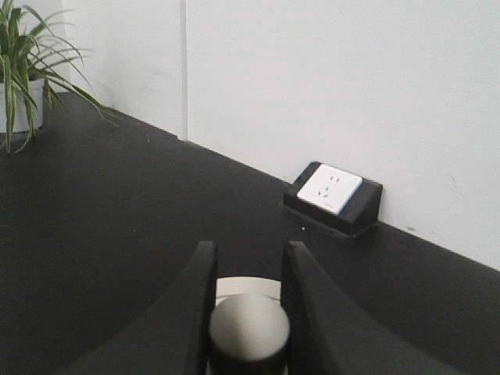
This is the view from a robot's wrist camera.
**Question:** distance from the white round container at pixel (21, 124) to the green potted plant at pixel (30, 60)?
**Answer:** 6.9 inches

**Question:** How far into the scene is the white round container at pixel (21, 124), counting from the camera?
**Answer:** 39.0 inches

